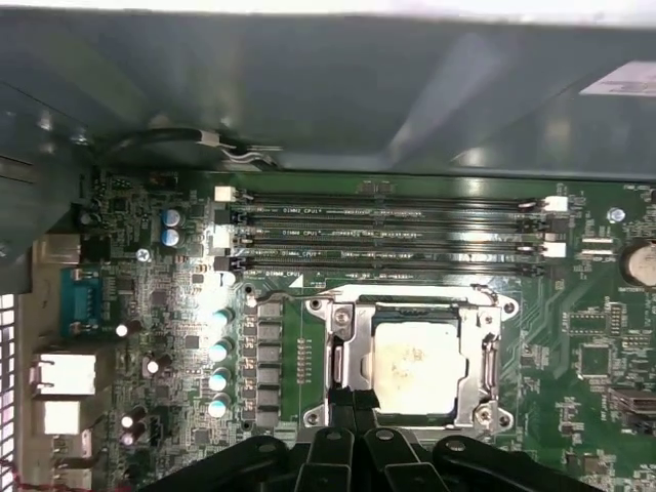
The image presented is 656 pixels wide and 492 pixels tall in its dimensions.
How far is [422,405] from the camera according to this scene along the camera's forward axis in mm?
192

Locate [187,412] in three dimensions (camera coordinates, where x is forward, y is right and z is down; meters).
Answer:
(0.197, -0.069, 0.079)

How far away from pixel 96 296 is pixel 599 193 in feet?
0.825

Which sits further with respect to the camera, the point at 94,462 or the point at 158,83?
the point at 94,462

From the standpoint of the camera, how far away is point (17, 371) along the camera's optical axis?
159mm

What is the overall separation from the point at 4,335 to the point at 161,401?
7.3 cm

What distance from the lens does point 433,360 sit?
0.191m

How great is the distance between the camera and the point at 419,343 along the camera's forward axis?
0.191m

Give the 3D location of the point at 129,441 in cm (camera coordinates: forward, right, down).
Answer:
(18.5, -9.1, 8.7)

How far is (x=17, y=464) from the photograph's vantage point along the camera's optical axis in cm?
16.0

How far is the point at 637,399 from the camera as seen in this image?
7.52 inches

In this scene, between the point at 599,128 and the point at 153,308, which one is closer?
the point at 599,128

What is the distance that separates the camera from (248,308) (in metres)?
0.196

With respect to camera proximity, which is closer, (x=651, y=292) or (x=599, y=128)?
(x=599, y=128)

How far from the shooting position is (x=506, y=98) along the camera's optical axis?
0.327ft

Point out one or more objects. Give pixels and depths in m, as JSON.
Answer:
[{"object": "board", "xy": [575, 337], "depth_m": 0.202}, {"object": "socket", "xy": [342, 353], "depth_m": 0.193}]

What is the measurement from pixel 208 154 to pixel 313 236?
0.198 ft

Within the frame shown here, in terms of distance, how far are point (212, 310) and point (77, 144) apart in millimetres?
92
